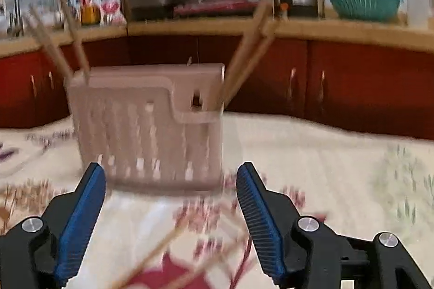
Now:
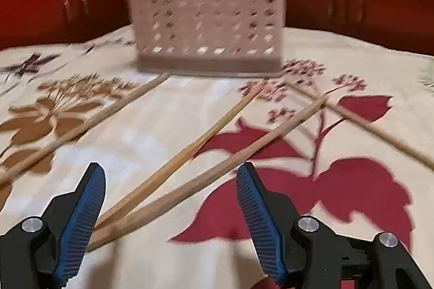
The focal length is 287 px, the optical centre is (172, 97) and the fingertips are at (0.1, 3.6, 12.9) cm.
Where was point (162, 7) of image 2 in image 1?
[102, 133]
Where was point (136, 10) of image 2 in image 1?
[79, 132]
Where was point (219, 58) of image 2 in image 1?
[157, 183]
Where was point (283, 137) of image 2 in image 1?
[204, 275]
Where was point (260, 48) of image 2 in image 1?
[196, 174]
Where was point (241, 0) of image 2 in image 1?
[176, 131]
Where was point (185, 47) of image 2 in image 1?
[126, 171]
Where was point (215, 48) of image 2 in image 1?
[153, 174]
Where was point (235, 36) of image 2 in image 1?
[171, 164]
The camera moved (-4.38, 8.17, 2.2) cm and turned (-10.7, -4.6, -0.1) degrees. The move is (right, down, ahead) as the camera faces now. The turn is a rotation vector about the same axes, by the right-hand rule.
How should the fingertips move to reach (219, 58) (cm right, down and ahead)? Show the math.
In image 1: (157, 183)
Lens distortion: small
With the camera's turn undone = (157, 183) rotated by (10.7, 4.6, 0.1) degrees = (180, 127)
Disparity in y = 127 - 58 = 69 px
Pixels from centre = 127 - 97 = 30 px
Depth = (focal length × move down - pixels from centre × move ahead) / disparity = (287 × 8.17 - 30 × 2.2) / 69 = (2344.79 - 66) / 69 = 2278.79 / 69 = 33.0 cm
Right of the camera ≈ 5.5 cm
Down from the camera ≈ -4.6 cm
Offset = (right, down, depth) - fingertips = (5.5, -4.6, 33.0) - (0.1, 3.6, 12.9) = (5.4, -8.2, 20.1) cm
Is that point where the fingertips would close? no
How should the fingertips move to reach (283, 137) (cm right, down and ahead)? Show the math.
In image 1: (204, 275)
Lens distortion: too large to triangulate
Estimated depth ≈ 21.6 cm
Right of the camera ≈ 8.9 cm
Down from the camera ≈ 3.2 cm
Offset = (right, down, depth) - fingertips = (8.9, 3.2, 21.6) - (0.1, 3.6, 12.9) = (8.8, -0.4, 8.7) cm
Is that point where the fingertips would close? no
